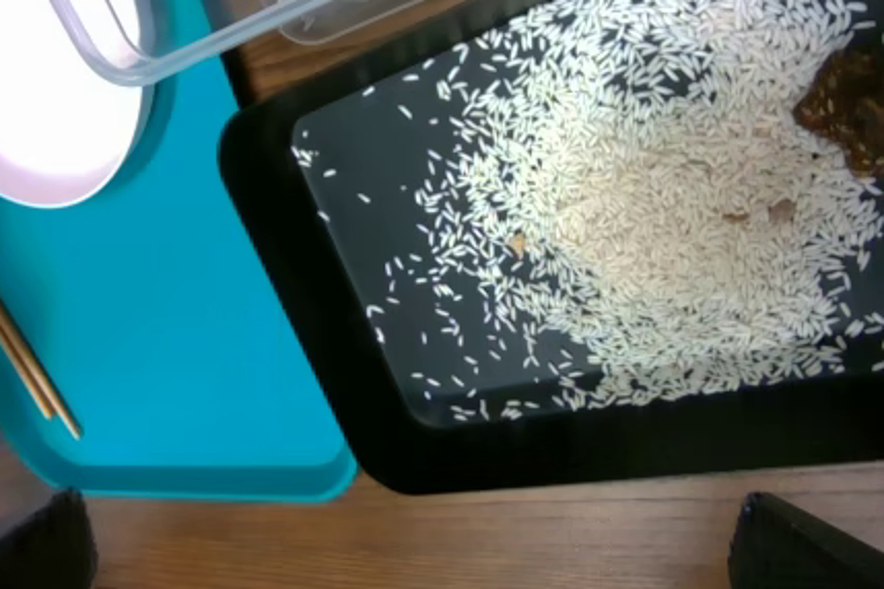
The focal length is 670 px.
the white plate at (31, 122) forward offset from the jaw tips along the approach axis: 28.8cm
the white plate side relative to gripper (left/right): left
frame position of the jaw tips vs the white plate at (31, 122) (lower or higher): lower
